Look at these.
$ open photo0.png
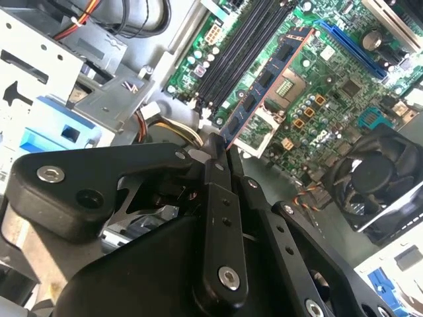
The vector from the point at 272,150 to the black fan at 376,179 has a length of 13.2 centimetres.
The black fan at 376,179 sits 25.3 centimetres from the camera.
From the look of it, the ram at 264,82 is 14.7 centimetres from the camera.
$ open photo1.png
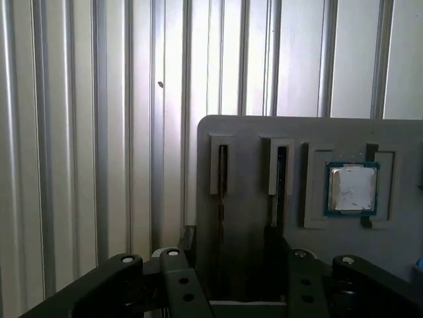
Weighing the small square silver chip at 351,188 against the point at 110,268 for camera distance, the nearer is the point at 110,268.
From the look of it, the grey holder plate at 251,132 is 17.9 centimetres from the camera.
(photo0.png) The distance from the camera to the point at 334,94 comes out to 31.4 centimetres.
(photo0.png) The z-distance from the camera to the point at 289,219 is 10.7 centimetres.
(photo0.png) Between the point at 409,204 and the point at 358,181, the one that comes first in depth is the point at 409,204.
